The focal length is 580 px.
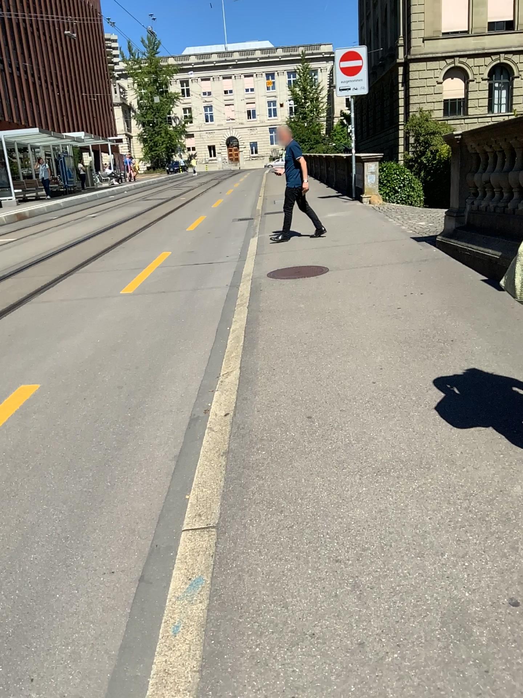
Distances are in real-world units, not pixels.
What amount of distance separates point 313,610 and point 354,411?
56.5 inches

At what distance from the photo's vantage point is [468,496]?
2303mm

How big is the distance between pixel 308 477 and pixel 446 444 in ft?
2.25

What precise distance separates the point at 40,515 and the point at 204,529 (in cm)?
85

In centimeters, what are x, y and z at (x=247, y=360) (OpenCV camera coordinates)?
(-10, 9, 405)

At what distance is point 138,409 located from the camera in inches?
147

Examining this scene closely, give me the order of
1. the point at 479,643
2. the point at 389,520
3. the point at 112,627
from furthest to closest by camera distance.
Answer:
1. the point at 389,520
2. the point at 112,627
3. the point at 479,643

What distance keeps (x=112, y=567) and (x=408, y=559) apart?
1.13 meters

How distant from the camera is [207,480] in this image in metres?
2.66

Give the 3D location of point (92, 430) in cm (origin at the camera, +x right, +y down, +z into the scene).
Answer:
(-102, 50, 347)

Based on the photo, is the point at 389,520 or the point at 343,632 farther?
the point at 389,520

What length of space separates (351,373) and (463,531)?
164cm

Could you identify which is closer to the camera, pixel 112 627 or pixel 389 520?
pixel 112 627

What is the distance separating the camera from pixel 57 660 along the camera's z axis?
1.87 m

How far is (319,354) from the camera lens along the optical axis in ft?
13.2

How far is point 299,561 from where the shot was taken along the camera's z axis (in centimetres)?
206

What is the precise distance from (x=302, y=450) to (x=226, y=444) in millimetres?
407

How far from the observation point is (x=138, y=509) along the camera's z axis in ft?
8.59

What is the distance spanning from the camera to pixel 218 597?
1.95 metres

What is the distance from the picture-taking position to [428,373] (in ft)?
11.7

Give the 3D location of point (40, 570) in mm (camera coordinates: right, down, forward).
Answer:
(-876, 880, 2299)

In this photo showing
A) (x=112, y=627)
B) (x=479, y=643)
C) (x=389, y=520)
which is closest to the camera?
(x=479, y=643)
